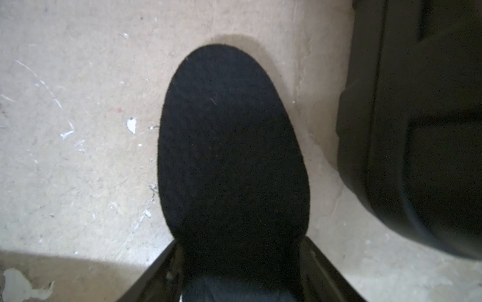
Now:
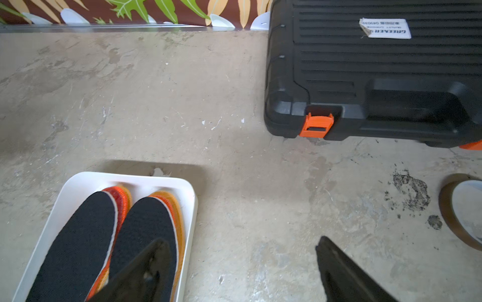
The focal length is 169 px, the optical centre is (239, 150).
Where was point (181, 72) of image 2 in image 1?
out of view
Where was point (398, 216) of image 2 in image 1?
out of view
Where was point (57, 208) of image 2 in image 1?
out of view
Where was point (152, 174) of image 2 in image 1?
out of view
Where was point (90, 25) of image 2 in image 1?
out of view
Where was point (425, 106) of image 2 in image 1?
out of view
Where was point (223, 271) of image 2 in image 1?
out of view
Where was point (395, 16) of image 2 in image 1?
out of view
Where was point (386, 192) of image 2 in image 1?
out of view
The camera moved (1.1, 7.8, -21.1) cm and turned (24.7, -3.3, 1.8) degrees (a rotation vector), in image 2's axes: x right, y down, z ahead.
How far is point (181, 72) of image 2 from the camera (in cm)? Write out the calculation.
Match in image 1: out of view, so can't triangulate
Depth by eye: about 35.1 cm
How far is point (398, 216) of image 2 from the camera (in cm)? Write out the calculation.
Match in image 1: out of view, so can't triangulate
Depth by eye: about 23.7 cm
